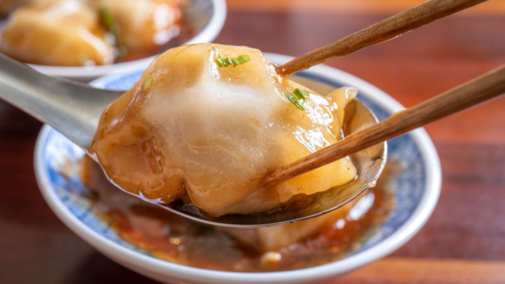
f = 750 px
<question>What's the camera depth reading for the bawan dumpling at [219, 131]?
[A] 17.6 centimeters
[B] 9.8 centimeters
[C] 31.6 centimeters</question>
<answer>A</answer>
